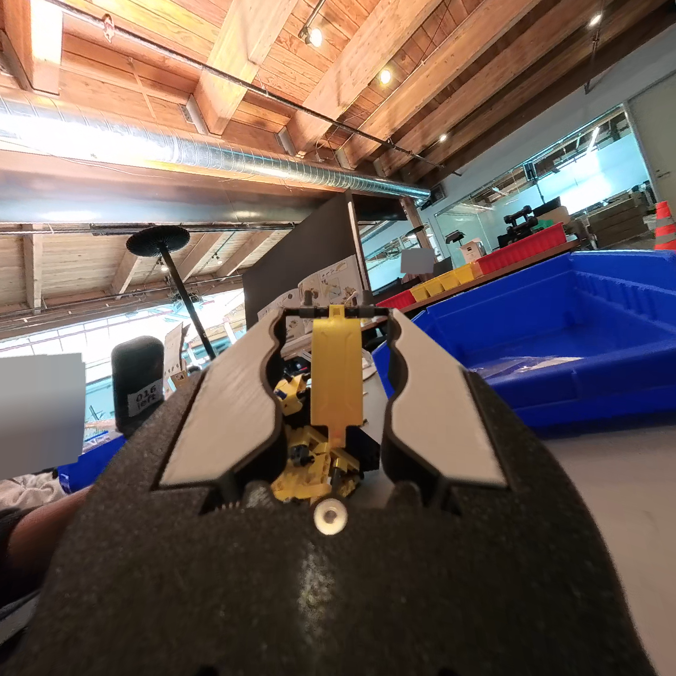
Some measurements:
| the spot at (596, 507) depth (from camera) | 5.9 inches. |
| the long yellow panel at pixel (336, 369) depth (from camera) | 5.2 inches. |
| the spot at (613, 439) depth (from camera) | 7.4 inches. |
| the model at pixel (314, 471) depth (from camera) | 8.0 inches. |
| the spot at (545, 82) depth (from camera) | 184.0 inches. |
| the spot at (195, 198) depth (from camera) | 115.4 inches. |
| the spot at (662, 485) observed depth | 5.8 inches. |
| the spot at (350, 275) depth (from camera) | 23.4 inches. |
